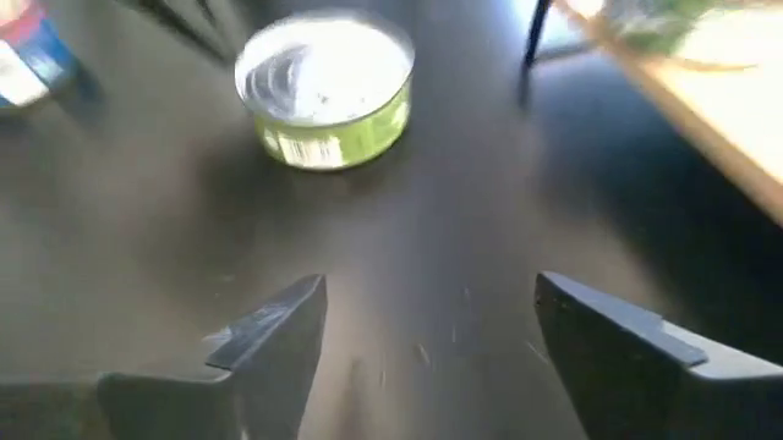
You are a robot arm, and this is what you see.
[request] lateral delta fingertips to the blue-and-red labelled tin at pixel (x=37, y=59)
(in m) Answer in JSON. Positive means right.
[reply] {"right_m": -0.221}
[request] What's the fingertip-to-target distance if the target is the shiny lid at pixel (x=324, y=65) in m? Answer in JSON.
[reply] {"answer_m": 0.141}
[request] In the wrist-mounted camera's picture, how far above or below the tool's aim does the blue-and-red labelled tin at pixel (x=37, y=59) appear in m? Answer in JSON. Use signs: + is up.
[reply] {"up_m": 0.064}
[request] How far does the hand have to reach forward to get level with the blue-and-red labelled tin at pixel (x=37, y=59) in m? Answer in JSON.
[reply] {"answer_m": 0.151}
